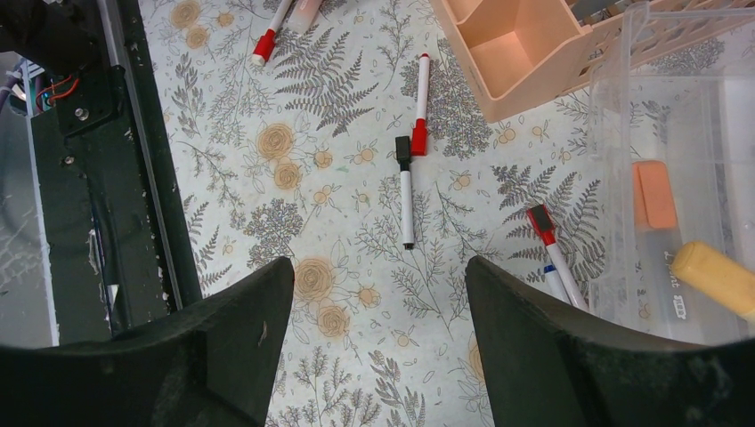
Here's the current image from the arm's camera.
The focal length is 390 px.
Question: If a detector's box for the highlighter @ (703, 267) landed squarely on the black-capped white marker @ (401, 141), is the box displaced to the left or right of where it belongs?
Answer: left

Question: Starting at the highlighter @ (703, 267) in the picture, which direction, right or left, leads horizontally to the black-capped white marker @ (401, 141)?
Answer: left

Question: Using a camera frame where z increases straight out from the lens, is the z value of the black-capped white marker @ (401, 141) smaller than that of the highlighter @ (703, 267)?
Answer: no

